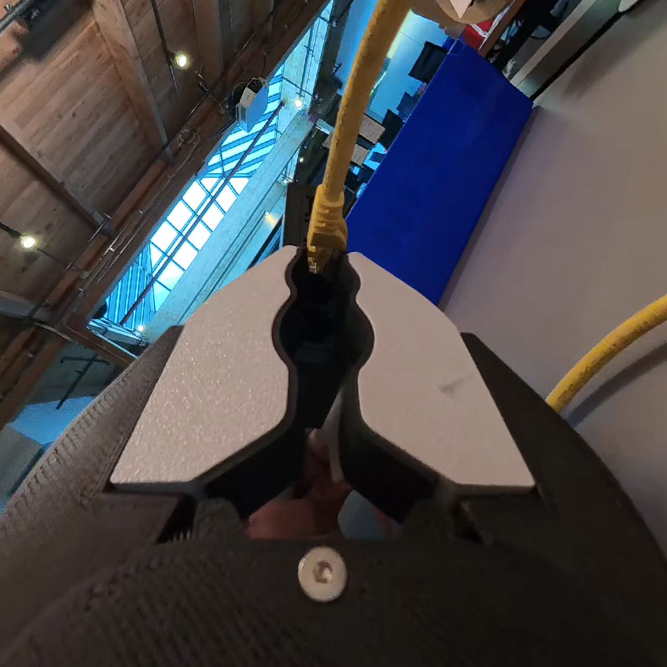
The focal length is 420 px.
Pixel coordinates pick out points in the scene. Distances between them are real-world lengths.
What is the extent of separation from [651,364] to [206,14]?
221.89 inches

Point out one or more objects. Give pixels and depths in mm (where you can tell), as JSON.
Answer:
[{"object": "cord", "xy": [386, 11]}, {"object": "blue bin", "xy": [435, 173], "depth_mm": 357}]

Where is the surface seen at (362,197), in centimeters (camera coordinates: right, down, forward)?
(2.4, -11.4, 33.0)

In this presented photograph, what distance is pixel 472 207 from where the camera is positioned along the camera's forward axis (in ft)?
1.211

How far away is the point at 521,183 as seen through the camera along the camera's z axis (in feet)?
1.056

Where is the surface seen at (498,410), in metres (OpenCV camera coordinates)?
(0.030, 0.013, 0.079)

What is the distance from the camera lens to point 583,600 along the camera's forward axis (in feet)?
0.175

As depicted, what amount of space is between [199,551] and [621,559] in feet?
0.180

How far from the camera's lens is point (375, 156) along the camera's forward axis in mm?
3766

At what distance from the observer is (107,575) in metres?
0.054

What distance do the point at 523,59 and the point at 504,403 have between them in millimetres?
2640

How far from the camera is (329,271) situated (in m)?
0.132

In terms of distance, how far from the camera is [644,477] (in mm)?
118

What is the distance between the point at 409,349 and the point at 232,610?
0.056 metres

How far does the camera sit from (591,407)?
0.146 m
